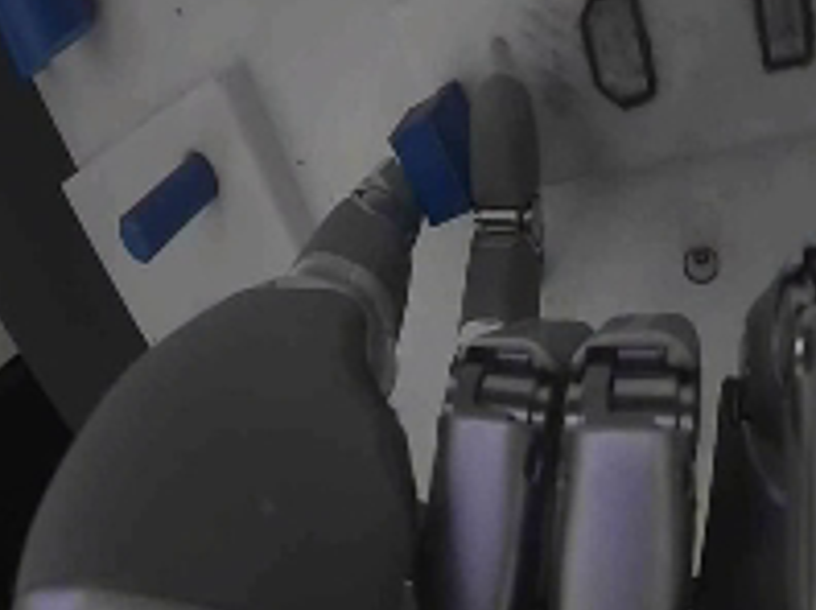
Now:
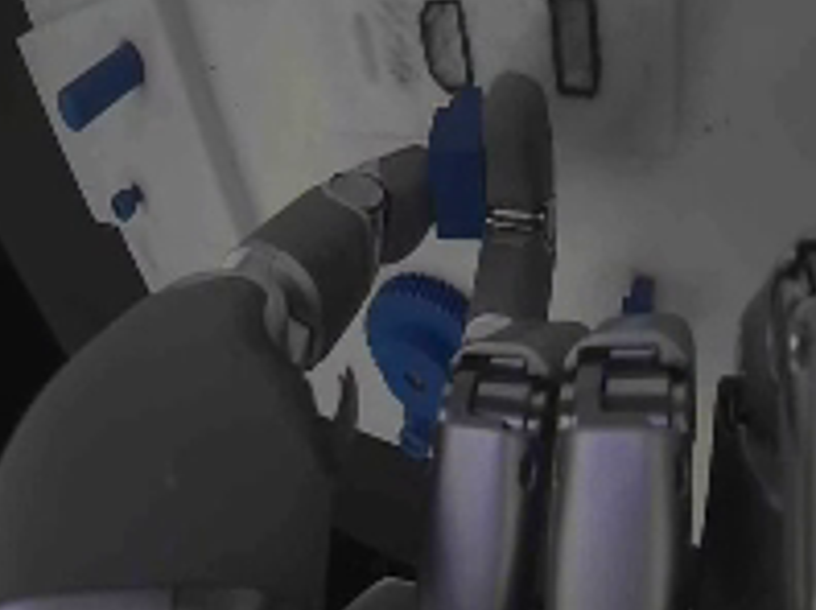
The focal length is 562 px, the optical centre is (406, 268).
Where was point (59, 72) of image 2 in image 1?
[117, 200]
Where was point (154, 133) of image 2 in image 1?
[235, 253]
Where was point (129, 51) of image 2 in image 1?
[198, 162]
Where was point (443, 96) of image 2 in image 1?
[618, 115]
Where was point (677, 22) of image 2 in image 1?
out of view
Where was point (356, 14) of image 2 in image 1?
[496, 40]
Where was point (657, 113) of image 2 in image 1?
out of view
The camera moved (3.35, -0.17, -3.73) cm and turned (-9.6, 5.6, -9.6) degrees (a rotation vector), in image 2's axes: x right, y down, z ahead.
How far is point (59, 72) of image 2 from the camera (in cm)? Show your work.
Same point in image 1: (117, 200)
Lens distortion: too large to triangulate
Depth by eye ≈ 26.2 cm
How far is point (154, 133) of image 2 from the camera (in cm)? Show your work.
Same point in image 1: (235, 253)
Lens distortion: too large to triangulate
Depth by eye ≈ 24.4 cm
